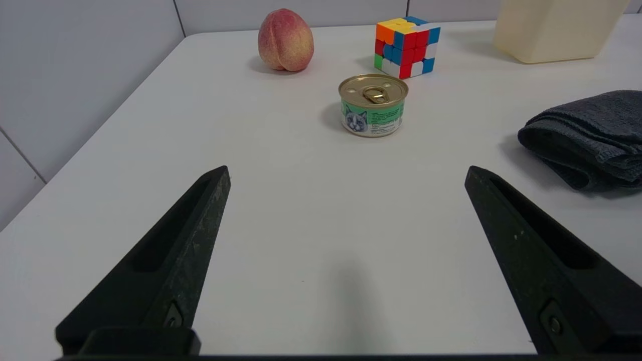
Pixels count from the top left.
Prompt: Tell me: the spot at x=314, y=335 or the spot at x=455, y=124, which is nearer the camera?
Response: the spot at x=314, y=335

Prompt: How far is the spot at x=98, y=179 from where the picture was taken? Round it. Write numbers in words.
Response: eleven inches

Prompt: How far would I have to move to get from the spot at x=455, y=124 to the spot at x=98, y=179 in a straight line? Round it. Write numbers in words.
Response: thirteen inches

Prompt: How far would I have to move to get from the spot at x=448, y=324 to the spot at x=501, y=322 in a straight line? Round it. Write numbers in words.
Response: one inch

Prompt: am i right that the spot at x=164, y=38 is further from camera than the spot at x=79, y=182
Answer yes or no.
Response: yes

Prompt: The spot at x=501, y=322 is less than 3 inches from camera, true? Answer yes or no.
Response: no

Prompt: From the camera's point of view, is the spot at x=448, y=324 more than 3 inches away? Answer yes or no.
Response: yes

